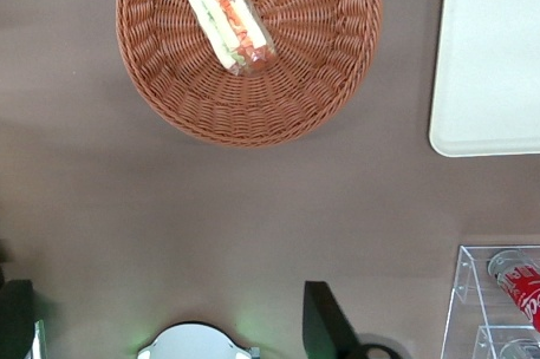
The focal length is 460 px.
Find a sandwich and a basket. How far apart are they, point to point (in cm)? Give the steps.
Sandwich: pixel (225, 11), depth ≈ 46.6 cm
Basket: pixel (327, 76), depth ≈ 55.2 cm
Difference in the image plane ≈ 13.8 cm
Depth difference = 55.2 - 46.6 = 8.6 cm
Distance = √(difference in the image plane² + depth difference²) = √(13.8² + 8.6²) = 16.3 cm
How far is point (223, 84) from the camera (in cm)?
58.0
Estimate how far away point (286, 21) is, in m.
0.54
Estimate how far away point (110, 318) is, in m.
0.75
